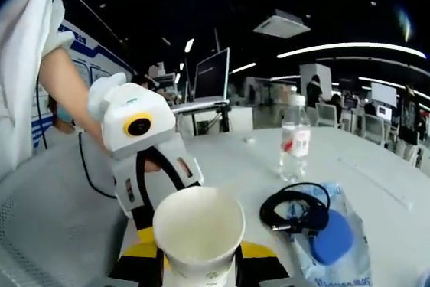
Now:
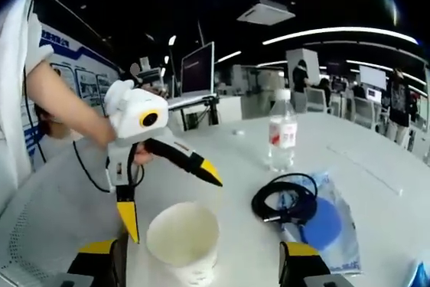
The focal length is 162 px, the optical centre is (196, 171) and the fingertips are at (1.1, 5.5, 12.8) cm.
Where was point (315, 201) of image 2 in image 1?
[326, 213]
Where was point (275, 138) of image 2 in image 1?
[287, 145]
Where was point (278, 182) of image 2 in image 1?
[288, 191]
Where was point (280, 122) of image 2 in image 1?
[293, 129]
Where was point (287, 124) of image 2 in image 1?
[300, 131]
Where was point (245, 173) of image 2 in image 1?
[254, 181]
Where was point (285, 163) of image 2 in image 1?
[296, 172]
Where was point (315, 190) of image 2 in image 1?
[327, 200]
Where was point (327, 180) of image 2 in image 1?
[339, 191]
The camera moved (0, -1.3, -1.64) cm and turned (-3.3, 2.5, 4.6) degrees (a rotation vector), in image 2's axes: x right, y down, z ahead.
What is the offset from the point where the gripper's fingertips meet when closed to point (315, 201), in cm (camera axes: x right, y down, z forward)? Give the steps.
In image 1: (326, 213)
Lens distortion: too large to triangulate
Depth ≈ 20.3 cm
Right of the camera ≈ 18.7 cm
Down from the camera ≈ 4.8 cm
From the fingertips = (right, down, depth) - fingertips = (18.7, 4.8, 20.3) - (1.1, 5.5, 12.8) = (17.6, -0.7, 7.5) cm
If I closed now, would that point be between the fingertips? no
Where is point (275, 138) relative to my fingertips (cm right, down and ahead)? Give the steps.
In image 1: (287, 145)
Lens distortion: too large to triangulate
Depth ≈ 29.5 cm
Right of the camera ≈ 15.8 cm
Down from the camera ≈ -6.6 cm
From the fingertips = (right, down, depth) - fingertips = (15.8, -6.6, 29.5) - (1.1, 5.5, 12.8) = (14.7, -12.1, 16.7) cm
If I closed now, would that point be between the fingertips? no
